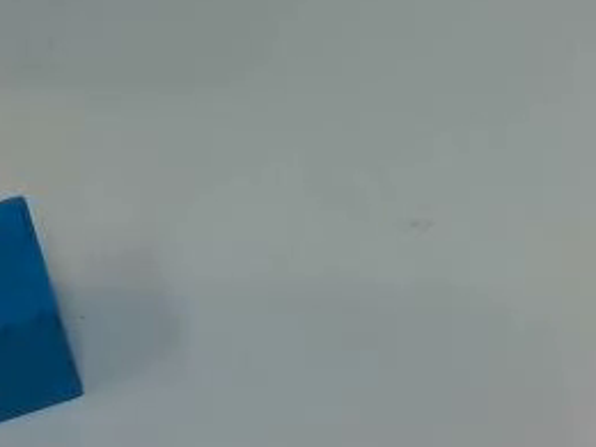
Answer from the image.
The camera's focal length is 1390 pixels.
> How far off is the spot at (338, 283) from whoever took this picture? (in inches) Just the number.
18.7
> Is the spot at (475, 333) further back in the scene than the spot at (136, 74)?
No.
> The spot at (154, 5) and the spot at (393, 331): which one is nearer to the camera?
spot at (393, 331)
> What's the range from the camera to the spot at (257, 85)? (in inches) Just the number.
21.1
> distance from the spot at (475, 333) to the spot at (257, 85)? (in inches) Just the number.
5.5
> Tell me how far into the scene the spot at (583, 315) sits, measured from the camera. (in inches) Just the number.
18.2
> how far away is the spot at (136, 74) from the spot at (393, 331)
(in inches) Just the number.
6.2
